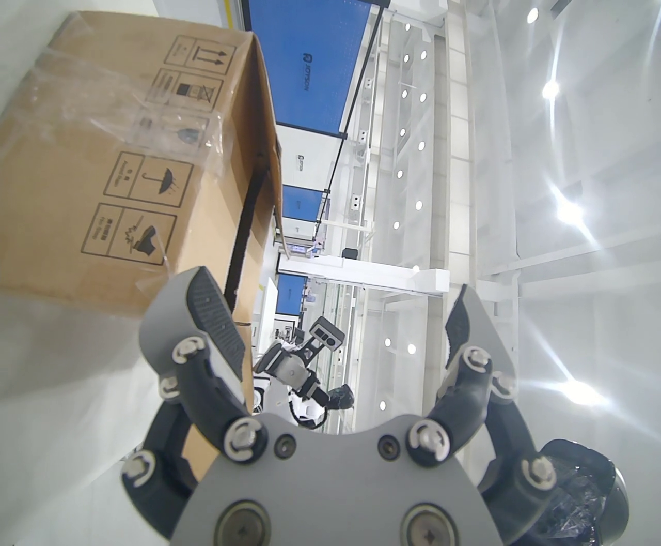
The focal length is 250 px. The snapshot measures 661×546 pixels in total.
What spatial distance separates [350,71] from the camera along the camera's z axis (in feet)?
7.231

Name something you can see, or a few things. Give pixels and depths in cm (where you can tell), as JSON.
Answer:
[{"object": "worktop", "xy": [52, 362]}, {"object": "box", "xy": [129, 170], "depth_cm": 15.2}]

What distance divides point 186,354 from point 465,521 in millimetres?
84

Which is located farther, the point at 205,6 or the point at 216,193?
the point at 205,6

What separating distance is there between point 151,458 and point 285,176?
431.4 cm

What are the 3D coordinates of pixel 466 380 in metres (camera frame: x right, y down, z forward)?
(0.039, 0.033, 0.074)

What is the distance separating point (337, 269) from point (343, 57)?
5.027 m

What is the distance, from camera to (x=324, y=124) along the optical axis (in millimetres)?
2869

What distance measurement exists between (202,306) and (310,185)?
14.292 ft

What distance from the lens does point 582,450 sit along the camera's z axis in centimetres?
42.0

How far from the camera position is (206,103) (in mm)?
165

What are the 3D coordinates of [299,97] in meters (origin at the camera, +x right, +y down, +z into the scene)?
(-0.394, -1.839, 2.533)

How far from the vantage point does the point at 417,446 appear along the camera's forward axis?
5.8 cm

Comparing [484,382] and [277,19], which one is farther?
[277,19]

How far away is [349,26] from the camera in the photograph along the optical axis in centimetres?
183.6

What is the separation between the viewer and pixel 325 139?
309.4cm

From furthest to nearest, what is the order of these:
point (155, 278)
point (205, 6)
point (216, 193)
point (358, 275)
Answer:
1. point (358, 275)
2. point (205, 6)
3. point (216, 193)
4. point (155, 278)

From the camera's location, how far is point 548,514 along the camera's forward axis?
14.04 inches
